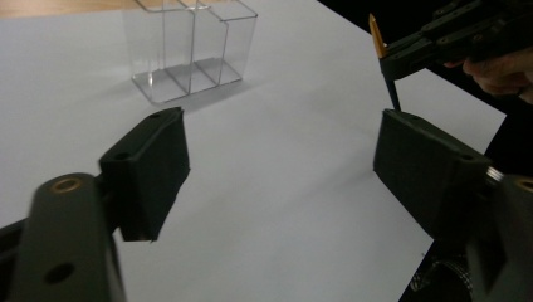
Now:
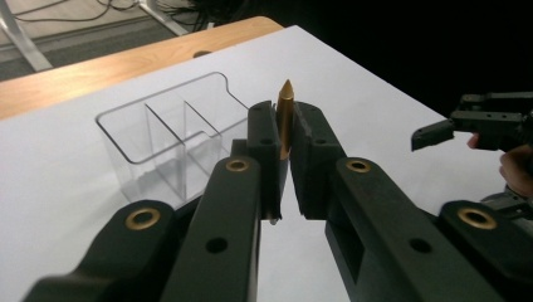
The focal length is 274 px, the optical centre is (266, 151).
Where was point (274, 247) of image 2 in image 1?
[268, 140]
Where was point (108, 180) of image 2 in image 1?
[120, 71]
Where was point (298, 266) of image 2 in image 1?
[289, 157]
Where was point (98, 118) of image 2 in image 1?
out of view
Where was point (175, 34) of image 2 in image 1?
hidden
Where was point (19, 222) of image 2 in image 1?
[38, 85]
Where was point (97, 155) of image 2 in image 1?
[112, 53]
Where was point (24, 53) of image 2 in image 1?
hidden
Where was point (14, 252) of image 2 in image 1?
[32, 104]
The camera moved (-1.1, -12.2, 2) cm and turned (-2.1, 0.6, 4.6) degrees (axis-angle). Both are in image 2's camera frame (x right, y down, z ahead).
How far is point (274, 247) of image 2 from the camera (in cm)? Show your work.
Same point in image 1: (268, 140)
Lens distortion: small
Corrected for the turn = (268, 140) rotated by (2.1, -0.6, -4.6) degrees = (264, 130)
Disparity in y = 130 - 247 = -117 px
Pixels from centre = 130 - 151 = -21 px
Depth = (focal length * move down - pixels from centre * move ahead) / disparity = (274 * (-12.2) - (-21) * 2) / (-117) = (-3342.8 - (-42)) / (-117) = -3300.8 / (-117) = 28.2 cm
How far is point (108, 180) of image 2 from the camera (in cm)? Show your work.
Same point in image 1: (120, 71)
Lens distortion: small
Corrected for the turn = (120, 71) rotated by (2.1, -0.6, -4.6) degrees = (108, 72)
Disparity in y = 72 - 180 = -108 px
Pixels from centre = 72 - 151 = -79 px
Depth = (focal length * move down - pixels from centre * move ahead) / disparity = (274 * (-12.2) - (-79) * 2) / (-108) = (-3342.8 - (-158)) / (-108) = -3184.8 / (-108) = 29.5 cm
